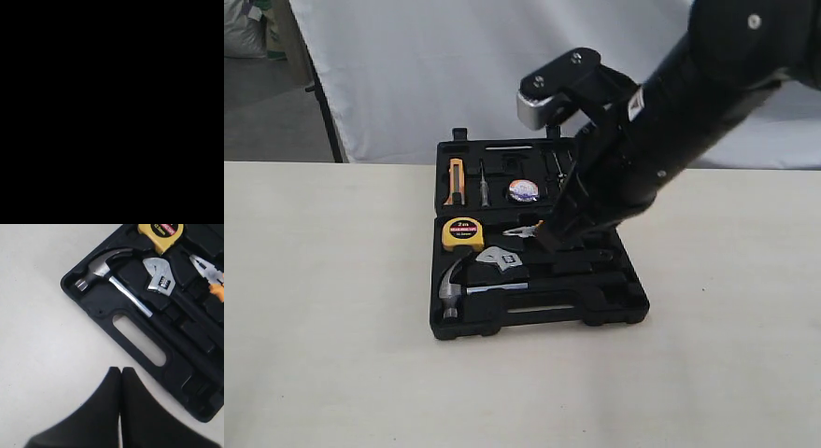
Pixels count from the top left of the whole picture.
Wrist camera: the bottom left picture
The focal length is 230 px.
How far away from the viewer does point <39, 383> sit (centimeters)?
32.3 centimeters

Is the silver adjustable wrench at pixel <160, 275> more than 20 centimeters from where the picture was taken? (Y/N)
Y

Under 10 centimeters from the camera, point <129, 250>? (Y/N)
N

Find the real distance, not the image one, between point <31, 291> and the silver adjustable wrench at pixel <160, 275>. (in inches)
7.5 inches

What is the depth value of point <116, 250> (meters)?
0.335 meters

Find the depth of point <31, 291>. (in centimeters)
33.9 centimeters

